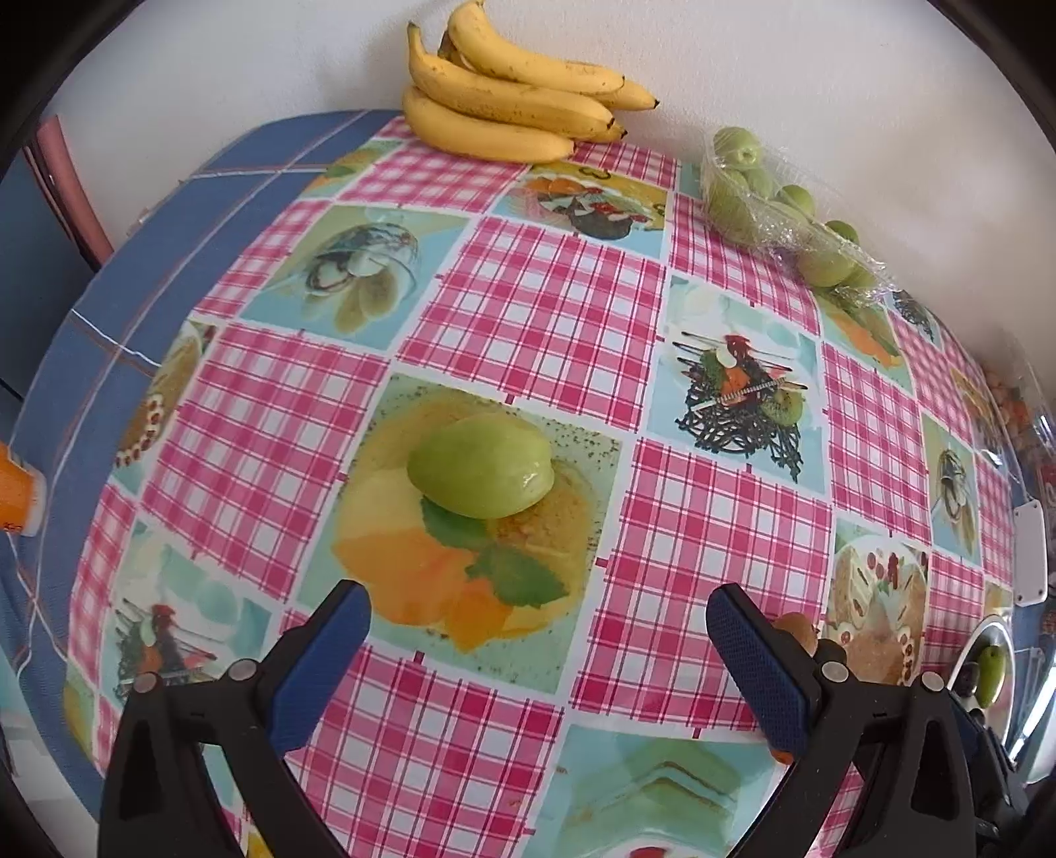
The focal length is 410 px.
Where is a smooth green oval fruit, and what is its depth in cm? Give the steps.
Position in the image: (486, 466)
Endpoints: (408, 477), (550, 458)
Size in pixels = sqrt((550 - 408)^2 + (477 - 458)^2) = 143 px
Physical size ≈ 5.2 cm
Depth = focal length * physical size / size in pixels = 410 * 5.2 / 143 = 14.9 cm
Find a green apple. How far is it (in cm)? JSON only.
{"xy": [738, 150], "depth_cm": 21.8}
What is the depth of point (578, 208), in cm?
23.8
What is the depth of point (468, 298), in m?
0.202
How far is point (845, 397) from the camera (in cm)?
20.8
